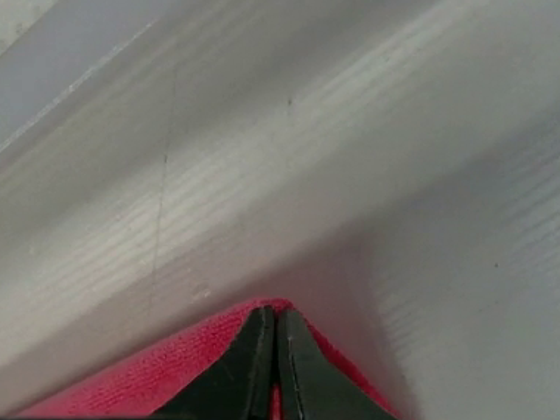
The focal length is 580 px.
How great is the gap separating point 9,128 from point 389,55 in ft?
0.375

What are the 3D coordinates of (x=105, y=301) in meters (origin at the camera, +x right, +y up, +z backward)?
(-0.069, -0.036, -0.226)

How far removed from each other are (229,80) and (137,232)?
0.066 metres

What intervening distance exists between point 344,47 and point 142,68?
0.068 metres

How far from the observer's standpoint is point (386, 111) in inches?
6.94

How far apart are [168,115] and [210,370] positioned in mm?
117

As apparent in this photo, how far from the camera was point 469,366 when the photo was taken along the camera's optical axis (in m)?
0.190

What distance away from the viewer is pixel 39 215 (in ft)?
0.735

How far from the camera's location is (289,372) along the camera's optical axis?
0.100 metres

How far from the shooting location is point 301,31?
178 millimetres

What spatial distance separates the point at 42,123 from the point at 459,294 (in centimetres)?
13.9

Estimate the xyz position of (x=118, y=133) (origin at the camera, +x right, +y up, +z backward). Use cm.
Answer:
(-5.6, 2.6, -20.4)

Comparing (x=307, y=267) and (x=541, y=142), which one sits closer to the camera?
(x=541, y=142)

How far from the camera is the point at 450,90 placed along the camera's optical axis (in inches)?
6.69

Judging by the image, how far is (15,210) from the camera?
22.6 centimetres

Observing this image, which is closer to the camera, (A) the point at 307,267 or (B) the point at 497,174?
(B) the point at 497,174

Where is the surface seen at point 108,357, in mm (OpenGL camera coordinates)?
(-70, -60, -233)

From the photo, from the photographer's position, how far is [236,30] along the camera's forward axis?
0.183 m

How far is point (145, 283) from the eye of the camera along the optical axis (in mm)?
218

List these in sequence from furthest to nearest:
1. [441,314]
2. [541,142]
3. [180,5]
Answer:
[441,314]
[541,142]
[180,5]

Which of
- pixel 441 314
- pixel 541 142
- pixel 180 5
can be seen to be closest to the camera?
pixel 180 5

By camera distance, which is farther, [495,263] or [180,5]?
[495,263]

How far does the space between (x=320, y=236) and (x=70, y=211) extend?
97 mm
